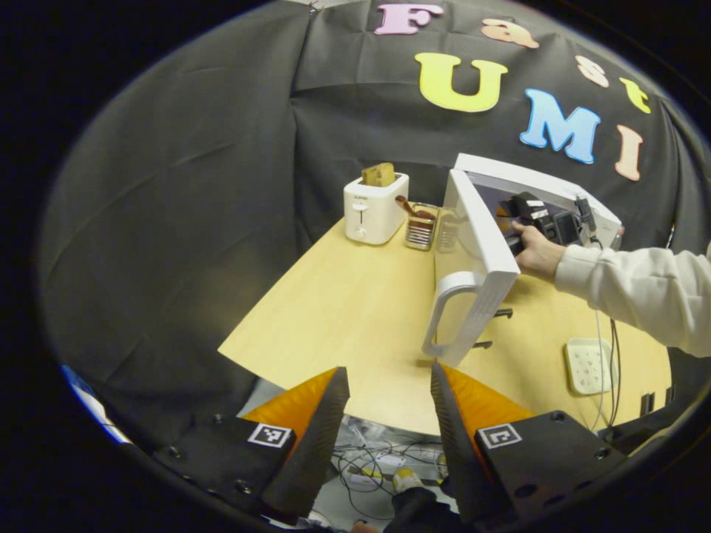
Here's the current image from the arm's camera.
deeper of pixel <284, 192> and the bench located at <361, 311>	pixel <284, 192>
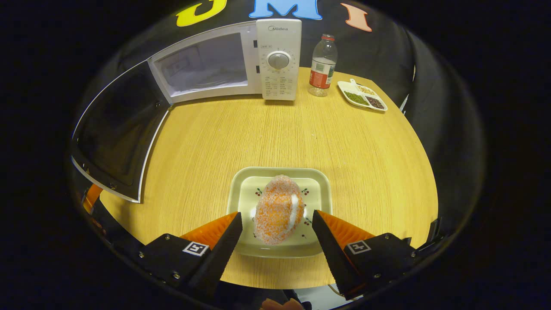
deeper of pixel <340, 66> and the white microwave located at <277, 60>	pixel <340, 66>
